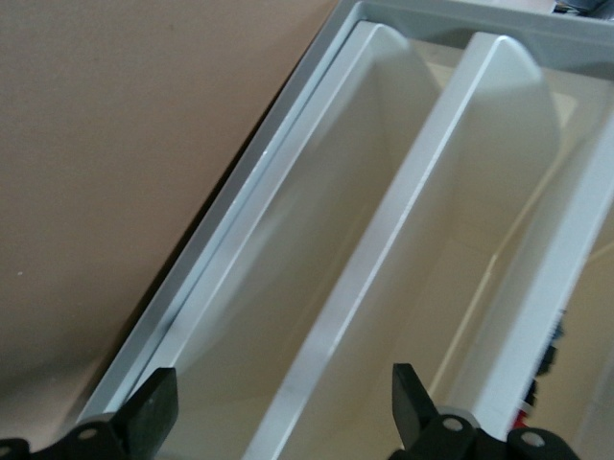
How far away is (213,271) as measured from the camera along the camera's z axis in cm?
17.8

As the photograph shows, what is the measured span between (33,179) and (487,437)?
157 mm

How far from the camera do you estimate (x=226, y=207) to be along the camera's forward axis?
180mm

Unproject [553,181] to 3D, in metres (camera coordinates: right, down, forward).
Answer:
(0.133, -0.029, 0.202)

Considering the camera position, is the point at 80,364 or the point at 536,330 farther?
the point at 80,364

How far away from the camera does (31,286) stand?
13.1 centimetres

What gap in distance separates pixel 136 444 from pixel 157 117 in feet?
0.378

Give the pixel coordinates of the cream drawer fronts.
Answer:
(385, 260)

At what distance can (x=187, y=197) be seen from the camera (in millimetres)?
176

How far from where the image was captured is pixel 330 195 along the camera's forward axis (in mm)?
234

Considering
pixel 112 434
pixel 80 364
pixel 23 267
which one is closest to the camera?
pixel 112 434

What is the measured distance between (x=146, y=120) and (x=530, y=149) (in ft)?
0.664

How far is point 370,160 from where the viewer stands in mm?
265

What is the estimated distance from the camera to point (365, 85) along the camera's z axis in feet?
0.699

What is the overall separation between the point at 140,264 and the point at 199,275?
0.027 metres

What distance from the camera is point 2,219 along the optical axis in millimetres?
114

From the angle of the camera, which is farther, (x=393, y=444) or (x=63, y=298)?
(x=393, y=444)

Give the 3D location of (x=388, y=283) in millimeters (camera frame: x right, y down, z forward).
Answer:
(42, 27, 202)
